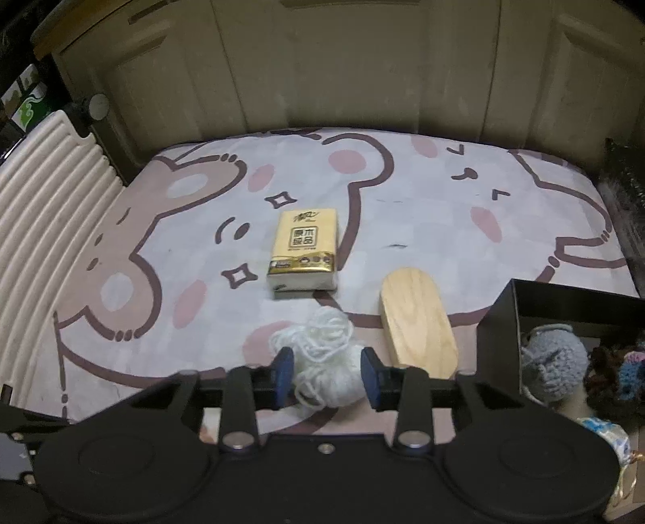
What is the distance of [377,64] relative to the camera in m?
0.298

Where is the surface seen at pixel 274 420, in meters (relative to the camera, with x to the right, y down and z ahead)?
(-0.039, 0.098, 0.208)

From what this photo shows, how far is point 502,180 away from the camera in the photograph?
31.1 cm

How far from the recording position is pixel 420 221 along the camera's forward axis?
289 mm

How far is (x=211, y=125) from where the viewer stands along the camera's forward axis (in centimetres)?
38.6

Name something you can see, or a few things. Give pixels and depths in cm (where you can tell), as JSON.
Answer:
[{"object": "bed", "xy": [444, 210], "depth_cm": 29.5}, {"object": "black box", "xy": [498, 339], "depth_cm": 18.3}, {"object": "tissue pack", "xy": [303, 254], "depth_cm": 25.0}, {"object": "white yarn ball", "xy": [323, 355]}]

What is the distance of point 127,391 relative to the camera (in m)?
0.230

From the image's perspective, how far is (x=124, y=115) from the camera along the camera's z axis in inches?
13.87

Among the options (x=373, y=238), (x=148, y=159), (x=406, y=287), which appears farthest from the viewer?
(x=148, y=159)

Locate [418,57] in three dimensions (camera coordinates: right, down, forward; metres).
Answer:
(0.113, -0.286, 0.280)

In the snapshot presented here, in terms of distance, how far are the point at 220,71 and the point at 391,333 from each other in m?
0.386

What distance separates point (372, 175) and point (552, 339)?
0.258 metres

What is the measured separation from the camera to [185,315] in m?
0.265

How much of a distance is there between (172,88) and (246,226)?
0.861ft

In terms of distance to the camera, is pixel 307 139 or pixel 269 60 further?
pixel 307 139

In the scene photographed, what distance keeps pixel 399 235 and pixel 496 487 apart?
262mm

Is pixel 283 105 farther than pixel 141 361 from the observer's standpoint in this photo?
Yes

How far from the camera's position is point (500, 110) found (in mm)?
317
